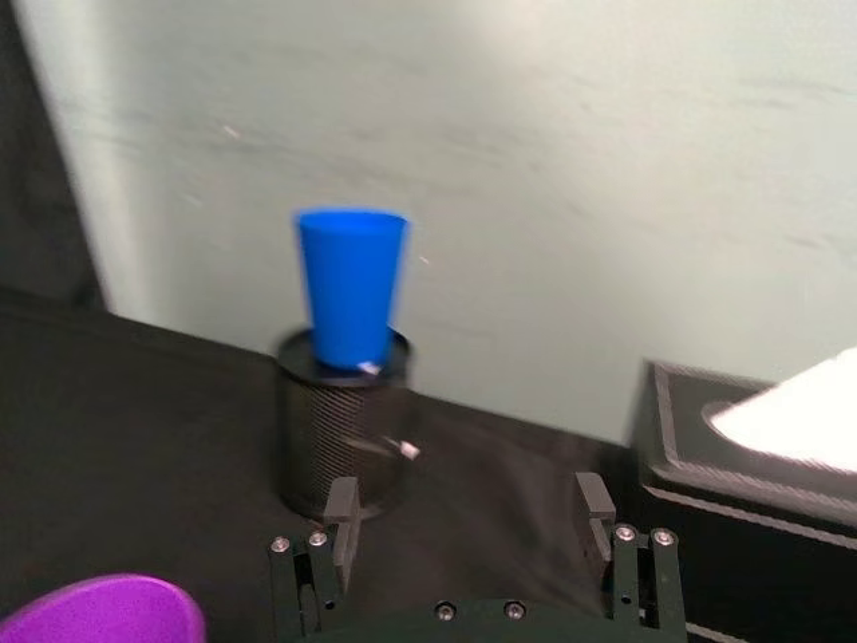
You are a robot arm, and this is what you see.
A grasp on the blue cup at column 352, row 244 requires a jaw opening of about 4.7 cm.
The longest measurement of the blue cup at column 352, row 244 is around 9.6 cm.
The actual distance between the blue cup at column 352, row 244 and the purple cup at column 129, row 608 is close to 17.4 cm.
